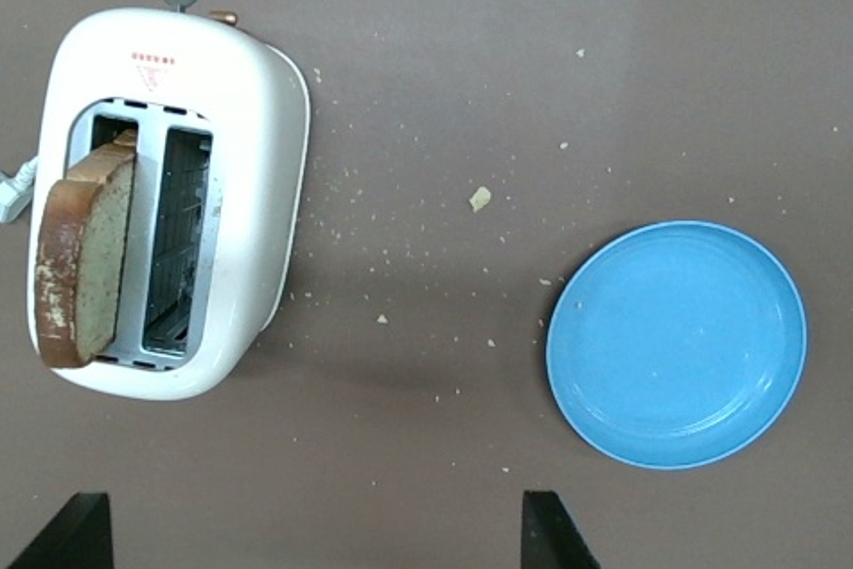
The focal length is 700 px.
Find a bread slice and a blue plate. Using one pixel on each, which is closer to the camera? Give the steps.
Bread slice: at (79, 257), depth: about 31.9 cm
Blue plate: at (677, 332), depth: about 54.5 cm
Comparison: 31.9 < 54.5
Answer: bread slice
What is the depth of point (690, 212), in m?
0.53
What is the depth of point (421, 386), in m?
0.56
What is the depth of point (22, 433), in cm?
57.9
